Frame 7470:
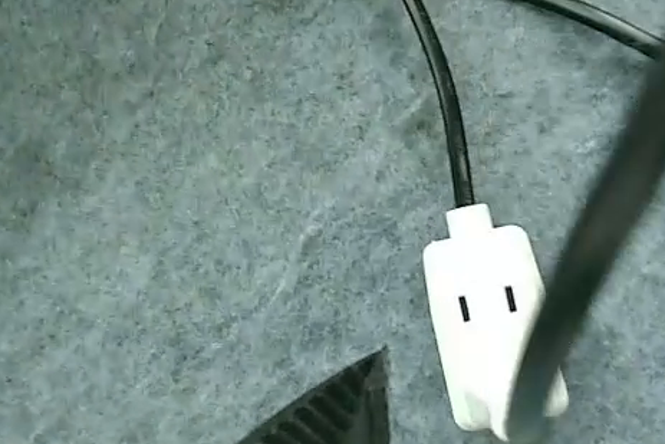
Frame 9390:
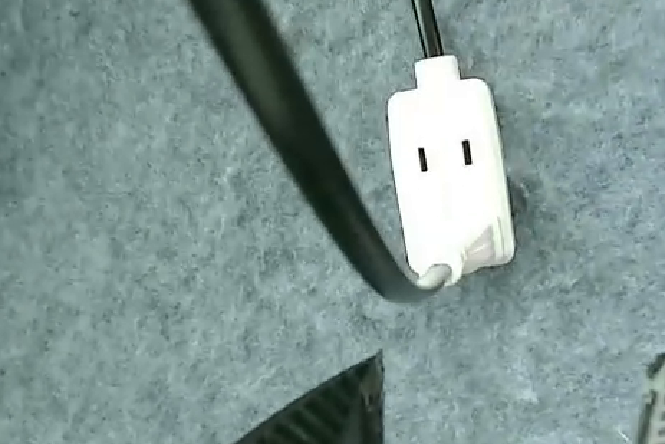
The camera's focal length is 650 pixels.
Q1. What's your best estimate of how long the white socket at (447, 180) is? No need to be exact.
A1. approx. 6 cm

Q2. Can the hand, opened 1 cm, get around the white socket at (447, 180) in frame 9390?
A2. no

